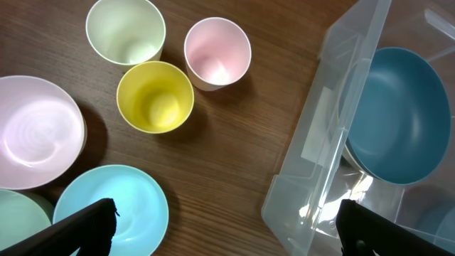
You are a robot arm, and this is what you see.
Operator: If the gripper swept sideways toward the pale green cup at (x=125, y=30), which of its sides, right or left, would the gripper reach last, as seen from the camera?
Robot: left
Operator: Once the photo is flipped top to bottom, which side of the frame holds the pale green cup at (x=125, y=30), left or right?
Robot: left
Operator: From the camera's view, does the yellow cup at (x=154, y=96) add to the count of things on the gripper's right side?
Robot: no
